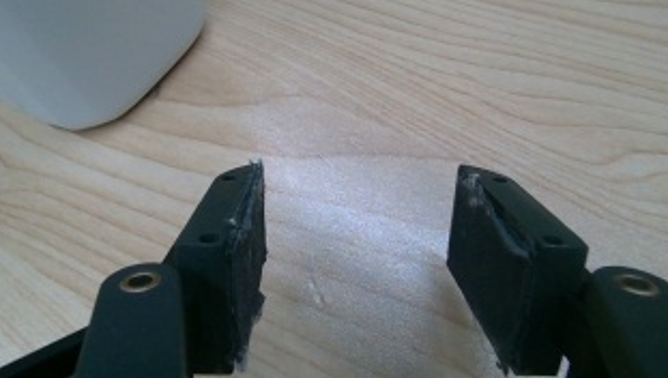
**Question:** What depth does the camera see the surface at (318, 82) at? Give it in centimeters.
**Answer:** It's about 15.1 cm away.

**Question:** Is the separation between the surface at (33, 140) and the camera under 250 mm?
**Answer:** yes

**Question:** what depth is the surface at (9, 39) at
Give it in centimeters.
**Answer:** The surface at (9, 39) sits about 11.1 cm away.

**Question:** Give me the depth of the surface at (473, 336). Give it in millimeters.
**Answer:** 109 mm, roughly.

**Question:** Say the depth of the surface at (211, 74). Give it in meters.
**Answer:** 0.157 m.

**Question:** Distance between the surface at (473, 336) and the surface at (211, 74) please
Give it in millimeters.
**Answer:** Around 114 mm.

